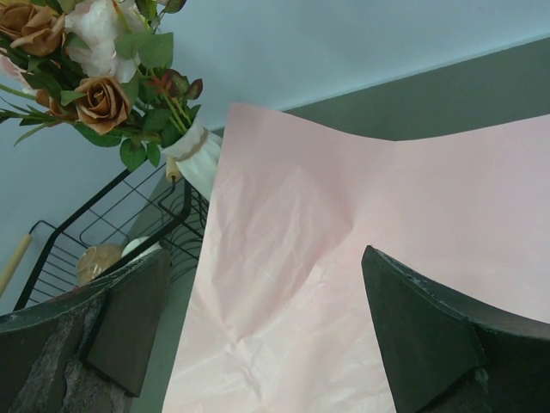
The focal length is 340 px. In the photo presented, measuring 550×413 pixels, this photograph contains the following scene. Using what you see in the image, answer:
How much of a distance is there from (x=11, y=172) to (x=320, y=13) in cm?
73.1

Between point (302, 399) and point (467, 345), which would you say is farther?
point (302, 399)

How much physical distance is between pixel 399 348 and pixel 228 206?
1.207 feet

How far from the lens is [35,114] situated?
318mm

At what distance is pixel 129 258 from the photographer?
49.3 cm

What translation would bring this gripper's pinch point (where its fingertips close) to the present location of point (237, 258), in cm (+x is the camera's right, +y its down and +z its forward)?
(-4.7, 4.7, 31.4)

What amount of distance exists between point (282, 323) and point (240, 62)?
0.593 metres

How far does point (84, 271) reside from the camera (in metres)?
0.742

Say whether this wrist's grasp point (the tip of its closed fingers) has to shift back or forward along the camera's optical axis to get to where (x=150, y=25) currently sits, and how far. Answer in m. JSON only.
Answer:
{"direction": "forward", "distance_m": 0.173}

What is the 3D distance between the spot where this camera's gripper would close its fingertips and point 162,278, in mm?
44

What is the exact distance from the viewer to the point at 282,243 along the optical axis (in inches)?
18.61

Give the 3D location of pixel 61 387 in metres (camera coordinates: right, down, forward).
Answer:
(-0.046, 0.038, 0.071)

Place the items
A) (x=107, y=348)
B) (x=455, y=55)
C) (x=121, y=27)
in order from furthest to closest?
(x=455, y=55)
(x=121, y=27)
(x=107, y=348)

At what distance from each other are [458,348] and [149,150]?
0.417 m

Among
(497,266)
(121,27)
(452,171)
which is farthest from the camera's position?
(452,171)

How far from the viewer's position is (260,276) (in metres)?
0.467

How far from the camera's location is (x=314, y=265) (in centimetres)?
48.2

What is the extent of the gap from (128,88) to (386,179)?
370 mm

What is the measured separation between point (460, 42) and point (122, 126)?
1.890ft

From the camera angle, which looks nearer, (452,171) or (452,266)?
(452,266)

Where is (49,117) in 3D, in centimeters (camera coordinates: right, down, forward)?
(-21.7, -8.8, 32.0)

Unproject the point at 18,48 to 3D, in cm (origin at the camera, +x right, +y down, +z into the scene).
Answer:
(-21.6, -13.5, 28.1)

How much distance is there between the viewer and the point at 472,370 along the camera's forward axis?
0.069 metres

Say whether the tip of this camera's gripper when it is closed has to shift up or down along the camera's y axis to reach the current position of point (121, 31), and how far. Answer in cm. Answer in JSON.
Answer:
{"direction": "up", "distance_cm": 18.1}

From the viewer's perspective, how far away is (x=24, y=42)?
0.268 m

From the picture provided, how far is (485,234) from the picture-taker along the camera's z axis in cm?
38.9
